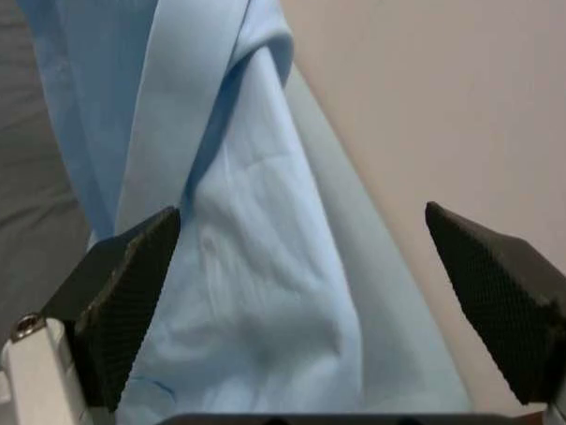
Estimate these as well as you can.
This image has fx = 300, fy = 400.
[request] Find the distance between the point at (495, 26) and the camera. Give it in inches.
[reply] The distance from the camera to the point at (495, 26) is 21 inches.
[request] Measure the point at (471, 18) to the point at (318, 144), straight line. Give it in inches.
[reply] The estimated distance from the point at (318, 144) to the point at (471, 18) is 15 inches.
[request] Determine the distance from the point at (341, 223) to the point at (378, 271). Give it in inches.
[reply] A string stretched from the point at (341, 223) to the point at (378, 271) would measure 5 inches.
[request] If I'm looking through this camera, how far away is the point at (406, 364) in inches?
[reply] The z-distance from the camera to the point at (406, 364) is 26 inches.
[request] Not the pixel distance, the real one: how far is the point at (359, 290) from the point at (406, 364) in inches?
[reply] The vector from the point at (359, 290) to the point at (406, 364) has a length of 6 inches.
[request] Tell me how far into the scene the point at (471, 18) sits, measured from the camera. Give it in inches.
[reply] The z-distance from the camera to the point at (471, 18) is 22 inches.
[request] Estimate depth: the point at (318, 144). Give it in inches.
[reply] The distance between the lens and the point at (318, 144) is 32 inches.
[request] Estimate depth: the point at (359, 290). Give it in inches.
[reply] The distance between the lens and the point at (359, 290) is 29 inches.
